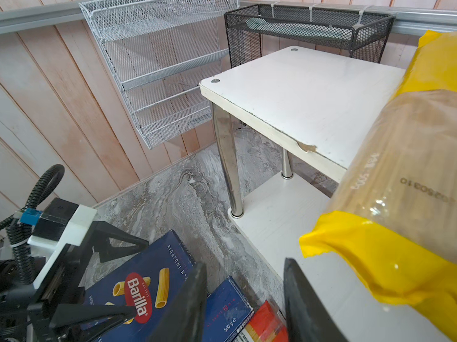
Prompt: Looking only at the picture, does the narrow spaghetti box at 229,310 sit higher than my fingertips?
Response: No.

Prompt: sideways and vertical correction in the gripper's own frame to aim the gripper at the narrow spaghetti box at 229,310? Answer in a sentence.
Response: The sideways and vertical offset from the gripper's axis to the narrow spaghetti box at 229,310 is 1.9 centimetres left and 29.7 centimetres down.

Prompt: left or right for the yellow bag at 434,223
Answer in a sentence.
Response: To line up with the yellow bag at 434,223, the gripper must shift right.

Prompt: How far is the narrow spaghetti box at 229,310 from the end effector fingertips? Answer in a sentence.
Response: The separation between the fingertips and the narrow spaghetti box at 229,310 measures 33.0 centimetres.

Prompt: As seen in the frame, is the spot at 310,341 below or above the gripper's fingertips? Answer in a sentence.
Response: In the frame, the spot at 310,341 is below the gripper's fingertips.

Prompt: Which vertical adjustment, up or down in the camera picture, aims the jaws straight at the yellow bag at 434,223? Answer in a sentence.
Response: In the camera picture, the jaws need to travel toward the yellow bag at 434,223 by going up.

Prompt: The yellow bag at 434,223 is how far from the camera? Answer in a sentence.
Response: The camera is separated from the yellow bag at 434,223 by 8.3 centimetres.

